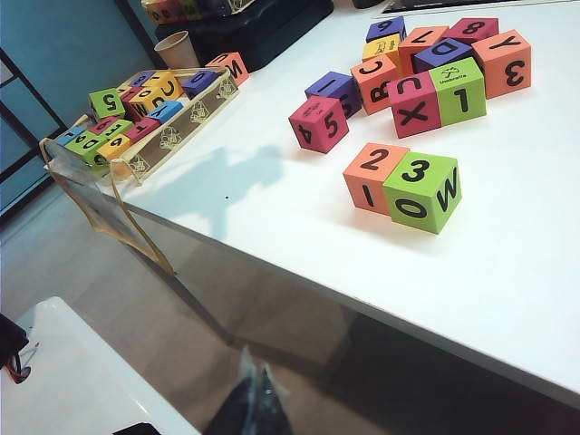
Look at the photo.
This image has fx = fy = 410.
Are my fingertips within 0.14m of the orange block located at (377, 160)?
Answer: no
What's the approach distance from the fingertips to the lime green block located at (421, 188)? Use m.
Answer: 0.262
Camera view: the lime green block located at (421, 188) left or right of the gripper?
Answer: right
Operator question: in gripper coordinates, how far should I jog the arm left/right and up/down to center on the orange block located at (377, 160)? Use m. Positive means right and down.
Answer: [0.084, 0.085]
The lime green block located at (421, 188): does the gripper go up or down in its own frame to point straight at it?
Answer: down
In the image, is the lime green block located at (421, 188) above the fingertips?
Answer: yes
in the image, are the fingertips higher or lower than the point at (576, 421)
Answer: higher
